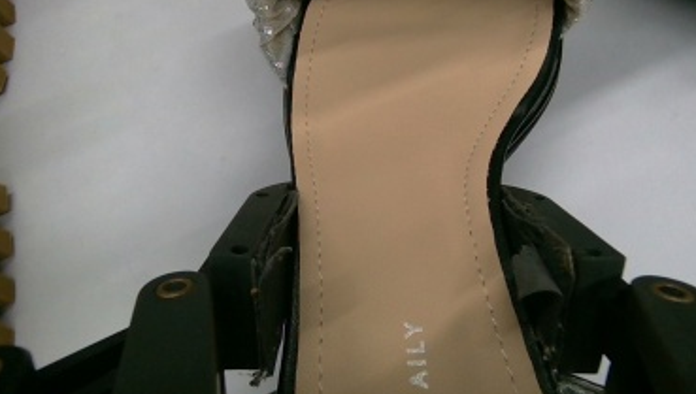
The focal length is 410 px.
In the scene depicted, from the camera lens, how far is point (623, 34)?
0.17 meters

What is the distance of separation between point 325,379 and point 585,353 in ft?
0.15

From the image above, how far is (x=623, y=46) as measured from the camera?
0.540ft

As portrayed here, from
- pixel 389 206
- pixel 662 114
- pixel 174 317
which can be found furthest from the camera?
pixel 662 114

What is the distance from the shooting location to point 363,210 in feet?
0.29

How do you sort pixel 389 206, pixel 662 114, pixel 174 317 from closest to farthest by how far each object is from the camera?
1. pixel 174 317
2. pixel 389 206
3. pixel 662 114

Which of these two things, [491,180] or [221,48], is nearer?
[491,180]

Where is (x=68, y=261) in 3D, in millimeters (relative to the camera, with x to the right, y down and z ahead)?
(-102, 23, 150)

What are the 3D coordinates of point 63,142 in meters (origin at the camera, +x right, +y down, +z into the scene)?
(-0.115, -0.022, 0.166)

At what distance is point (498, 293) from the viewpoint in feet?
0.25

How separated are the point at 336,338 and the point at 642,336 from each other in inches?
1.92

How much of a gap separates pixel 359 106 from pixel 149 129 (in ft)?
0.34

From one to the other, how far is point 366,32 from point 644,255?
4.72 inches

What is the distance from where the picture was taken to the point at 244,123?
0.535 ft

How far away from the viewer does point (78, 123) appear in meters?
0.17

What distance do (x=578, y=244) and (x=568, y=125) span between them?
0.10 meters

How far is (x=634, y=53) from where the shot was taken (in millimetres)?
163

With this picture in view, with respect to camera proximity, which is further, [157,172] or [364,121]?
[157,172]

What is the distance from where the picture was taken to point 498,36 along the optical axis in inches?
4.24

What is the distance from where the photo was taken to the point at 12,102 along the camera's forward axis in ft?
0.57

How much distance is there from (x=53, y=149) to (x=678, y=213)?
0.24m

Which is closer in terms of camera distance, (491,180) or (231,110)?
(491,180)

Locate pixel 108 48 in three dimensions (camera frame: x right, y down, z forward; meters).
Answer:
(-0.105, -0.065, 0.179)
